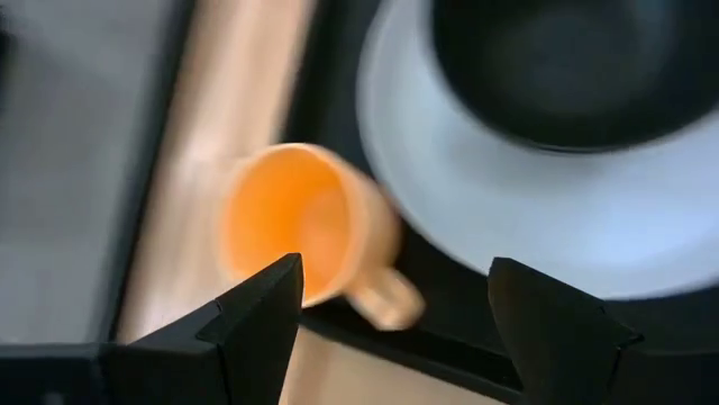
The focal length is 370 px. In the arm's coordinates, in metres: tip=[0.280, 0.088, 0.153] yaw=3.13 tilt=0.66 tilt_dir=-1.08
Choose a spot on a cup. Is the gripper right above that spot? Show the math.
Cup: pixel (294, 219)
Spot straight below the gripper: (455, 279)
Gap right in the picture ≈ -0.102 m
Gap up in the picture ≈ 0.041 m
Picture right, in the arm's axes = (cos(yaw), sin(yaw)) = (cos(3.13), sin(3.13)) = (-1.000, 0.012)
Picture up, in the arm's axes = (-sin(yaw), cos(yaw)) = (-0.012, -1.000)
Move = gap right × picture right + gap up × picture up = -0.102 × (-1.000, 0.012) + 0.041 × (-0.012, -1.000) = (0.102, -0.042) m
Goal = tip + move = (0.280, 0.088) + (0.102, -0.042) = (0.382, 0.046) m
Length of the move = √(0.102² + (-0.042)²) = 0.110 m
Lined up (within 0.02 m)? 0.110 ≥ 0.02, so no
